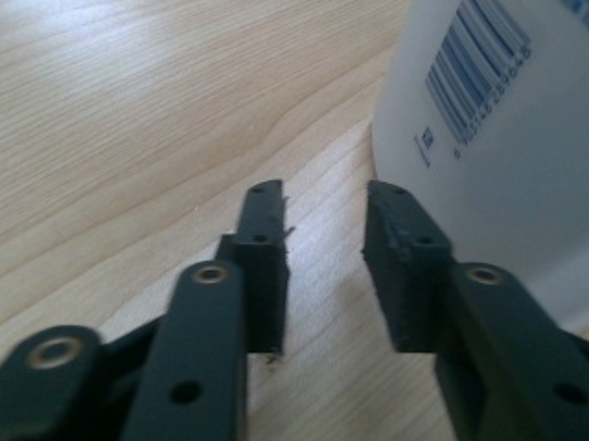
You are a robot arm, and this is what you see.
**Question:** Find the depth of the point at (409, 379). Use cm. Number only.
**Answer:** 11.3

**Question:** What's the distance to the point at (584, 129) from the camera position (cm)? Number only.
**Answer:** 7.0

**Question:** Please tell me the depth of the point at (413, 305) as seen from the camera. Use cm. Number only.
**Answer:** 7.8

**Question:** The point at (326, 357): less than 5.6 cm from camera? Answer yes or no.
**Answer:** no

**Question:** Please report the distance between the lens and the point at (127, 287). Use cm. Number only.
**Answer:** 12.3

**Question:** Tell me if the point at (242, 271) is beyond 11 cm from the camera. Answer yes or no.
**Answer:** no

